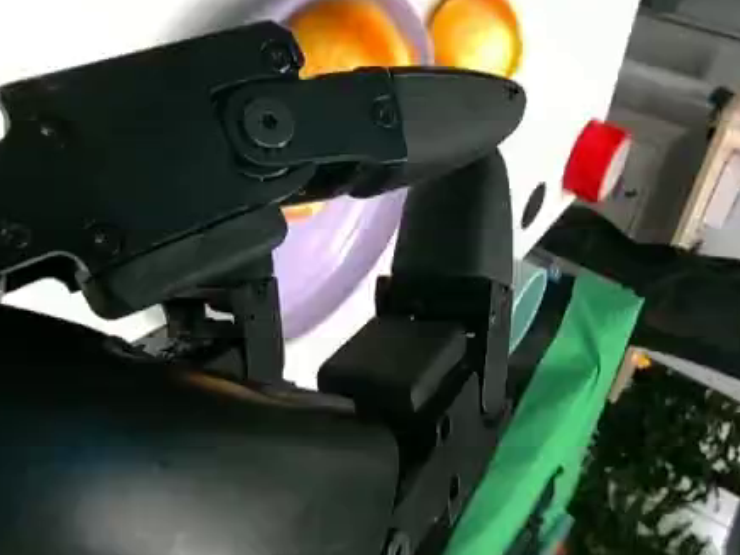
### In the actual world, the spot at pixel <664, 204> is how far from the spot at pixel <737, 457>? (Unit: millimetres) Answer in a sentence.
The Euclidean distance from the spot at pixel <664, 204> to the spot at pixel <737, 457> measures 3352 millimetres.

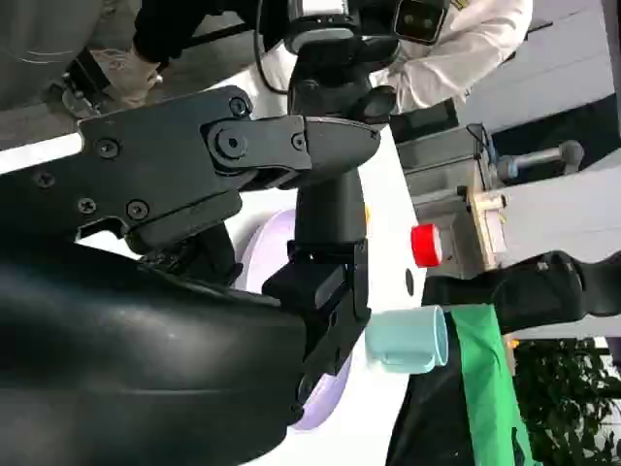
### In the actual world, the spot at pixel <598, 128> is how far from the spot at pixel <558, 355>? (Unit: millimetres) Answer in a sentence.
The Euclidean distance from the spot at pixel <598, 128> to the spot at pixel <558, 355> measures 2703 millimetres.

